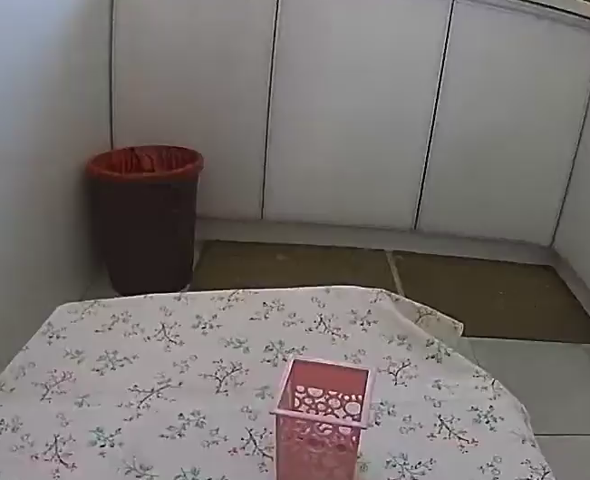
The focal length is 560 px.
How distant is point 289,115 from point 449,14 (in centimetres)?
46.2

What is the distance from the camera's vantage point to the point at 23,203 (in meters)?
0.93

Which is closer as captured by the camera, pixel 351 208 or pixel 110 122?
pixel 110 122

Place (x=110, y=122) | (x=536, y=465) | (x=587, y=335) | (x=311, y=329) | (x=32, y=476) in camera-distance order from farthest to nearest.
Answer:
(x=110, y=122) > (x=587, y=335) > (x=311, y=329) > (x=536, y=465) > (x=32, y=476)

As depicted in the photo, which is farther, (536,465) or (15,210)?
(15,210)

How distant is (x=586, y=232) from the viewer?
128.8cm

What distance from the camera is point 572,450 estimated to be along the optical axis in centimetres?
86.8

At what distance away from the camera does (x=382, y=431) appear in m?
0.55

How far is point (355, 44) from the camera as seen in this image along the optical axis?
1286 millimetres

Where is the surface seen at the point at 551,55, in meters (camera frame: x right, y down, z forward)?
(0.621, -0.493, 1.262)

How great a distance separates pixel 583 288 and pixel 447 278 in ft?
1.21

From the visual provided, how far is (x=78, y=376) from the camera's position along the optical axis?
60.3 centimetres

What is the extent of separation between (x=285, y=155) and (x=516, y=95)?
602mm

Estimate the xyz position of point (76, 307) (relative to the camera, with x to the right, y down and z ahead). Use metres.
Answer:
(-0.303, 0.081, 0.732)

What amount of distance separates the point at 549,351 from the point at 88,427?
3.324 feet

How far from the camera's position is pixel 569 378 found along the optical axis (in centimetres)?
106.6

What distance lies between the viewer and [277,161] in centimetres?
142.0

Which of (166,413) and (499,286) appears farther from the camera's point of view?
(499,286)

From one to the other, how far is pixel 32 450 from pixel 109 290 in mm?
822

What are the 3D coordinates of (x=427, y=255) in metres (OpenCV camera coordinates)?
(0.367, 0.039, 1.534)

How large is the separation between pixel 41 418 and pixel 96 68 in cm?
93.2

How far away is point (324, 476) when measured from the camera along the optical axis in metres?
0.45

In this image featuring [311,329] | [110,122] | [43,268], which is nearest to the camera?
[311,329]
